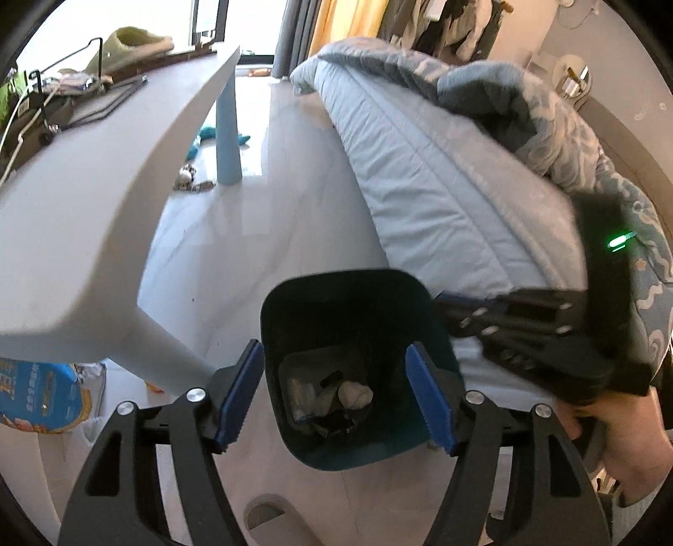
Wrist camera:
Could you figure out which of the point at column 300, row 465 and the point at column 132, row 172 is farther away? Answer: The point at column 300, row 465 is the more distant one.
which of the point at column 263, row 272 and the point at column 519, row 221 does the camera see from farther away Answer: the point at column 263, row 272
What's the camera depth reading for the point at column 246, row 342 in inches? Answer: Somewhere near 20.4 inches.
